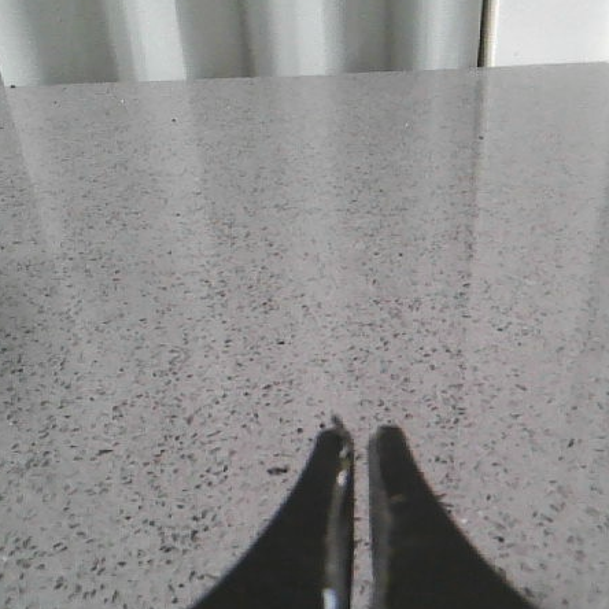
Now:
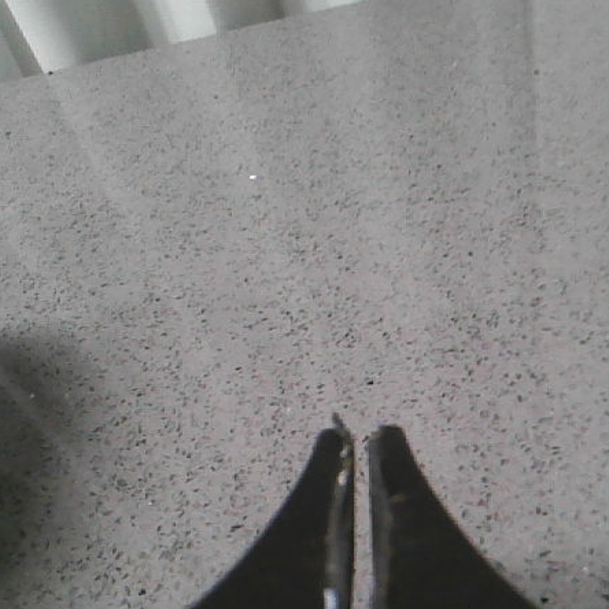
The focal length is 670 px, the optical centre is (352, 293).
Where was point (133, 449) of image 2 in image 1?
[6, 376]
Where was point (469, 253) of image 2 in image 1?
[400, 254]
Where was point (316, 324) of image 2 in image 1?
[234, 292]
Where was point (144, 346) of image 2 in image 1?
[45, 293]
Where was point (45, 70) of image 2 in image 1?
[7, 84]
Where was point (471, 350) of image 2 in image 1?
[389, 326]
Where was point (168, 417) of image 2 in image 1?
[53, 353]
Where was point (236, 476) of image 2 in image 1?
[116, 408]
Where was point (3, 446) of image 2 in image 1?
out of view
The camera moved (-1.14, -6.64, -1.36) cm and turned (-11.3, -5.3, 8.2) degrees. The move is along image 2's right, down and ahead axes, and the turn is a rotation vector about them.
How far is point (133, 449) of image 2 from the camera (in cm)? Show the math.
Same point in image 1: (6, 376)
Lens distortion: small
Without the rotation = (6, 376) rotated by (11.3, 5.3, -8.2) degrees = (90, 285)
Disparity in y = 285 - 449 = -164 px
Pixels from centre = 285 - 293 = -8 px
Depth = (focal length × move down - pixels from centre × move ahead) / disparity = (670 × (-6.64) - (-8) × (-1.36)) / (-164) = (-4448.8 - 10.88) / (-164) = -4459.68 / (-164) = 27.2 cm
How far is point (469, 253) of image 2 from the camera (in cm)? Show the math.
Same point in image 1: (400, 254)
Lens distortion: small
Without the rotation = (400, 254) rotated by (11.3, 5.3, -8.2) degrees = (449, 106)
Disparity in y = 106 - 253 = -147 px
Pixels from centre = 106 - 293 = -187 px
Depth = (focal length × move down - pixels from centre × move ahead) / disparity = (670 × (-6.64) - (-187) × (-1.36)) / (-147) = (-4448.8 - 254.32) / (-147) = -4703.12 / (-147) = 32.0 cm
